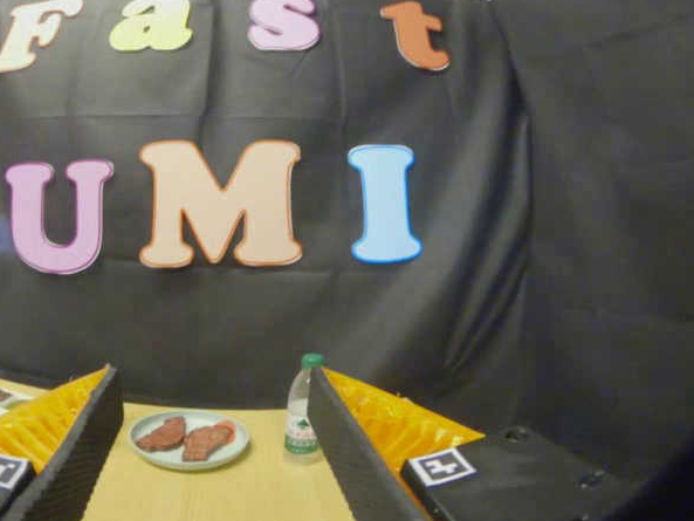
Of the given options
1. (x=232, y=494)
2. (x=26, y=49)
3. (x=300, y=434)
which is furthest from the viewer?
(x=26, y=49)

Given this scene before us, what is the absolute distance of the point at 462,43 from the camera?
97.5cm

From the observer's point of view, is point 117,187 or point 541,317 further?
point 541,317

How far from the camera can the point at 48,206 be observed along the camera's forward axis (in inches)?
26.54

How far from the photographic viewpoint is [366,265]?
0.902 meters

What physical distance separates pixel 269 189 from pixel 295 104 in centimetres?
25.4

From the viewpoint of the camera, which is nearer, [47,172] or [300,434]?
[300,434]

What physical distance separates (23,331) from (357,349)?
80.4 cm

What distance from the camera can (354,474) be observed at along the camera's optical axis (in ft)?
0.322

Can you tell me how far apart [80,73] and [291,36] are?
0.578 metres

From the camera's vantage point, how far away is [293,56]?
0.846m

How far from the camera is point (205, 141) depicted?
2.581 feet

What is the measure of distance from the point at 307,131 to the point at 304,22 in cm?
39.2

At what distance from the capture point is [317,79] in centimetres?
86.5

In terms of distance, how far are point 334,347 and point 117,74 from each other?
0.938 m

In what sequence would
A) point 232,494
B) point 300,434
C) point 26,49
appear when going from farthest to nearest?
point 26,49, point 300,434, point 232,494

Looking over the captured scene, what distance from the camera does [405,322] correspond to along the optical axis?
92.2 centimetres

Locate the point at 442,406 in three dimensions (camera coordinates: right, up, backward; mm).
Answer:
(294, -459, -982)

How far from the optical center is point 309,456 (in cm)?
52.5

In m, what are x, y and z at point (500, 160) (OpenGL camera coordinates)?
(0.440, 0.289, -0.971)

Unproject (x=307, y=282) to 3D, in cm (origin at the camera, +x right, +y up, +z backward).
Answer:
(-8.7, -5.7, -85.9)

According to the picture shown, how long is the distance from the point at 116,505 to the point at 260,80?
1017mm

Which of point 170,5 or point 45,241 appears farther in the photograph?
point 170,5
